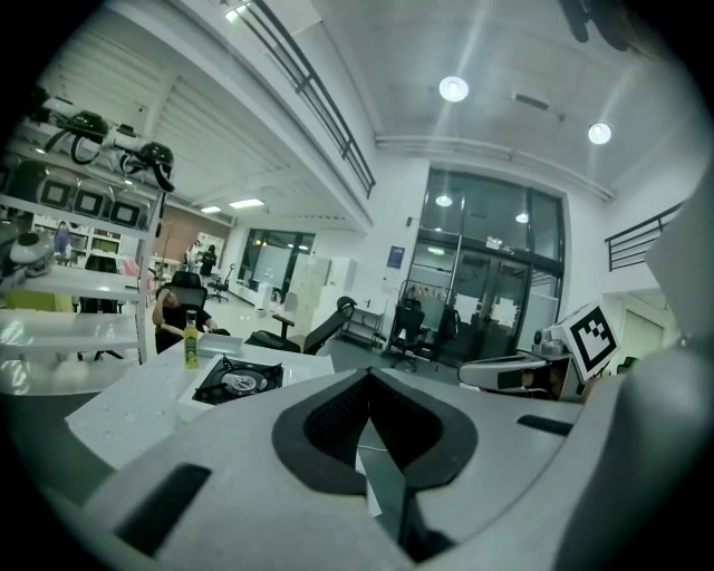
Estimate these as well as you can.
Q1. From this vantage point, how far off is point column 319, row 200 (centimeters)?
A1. 308.9 cm

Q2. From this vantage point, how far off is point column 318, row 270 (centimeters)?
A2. 351.7 cm

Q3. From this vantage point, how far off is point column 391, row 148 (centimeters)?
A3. 359.6 cm

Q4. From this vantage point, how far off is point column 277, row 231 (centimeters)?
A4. 500.1 cm

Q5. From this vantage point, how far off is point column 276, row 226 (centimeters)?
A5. 479.0 cm

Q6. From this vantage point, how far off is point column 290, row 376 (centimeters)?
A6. 47.3 cm

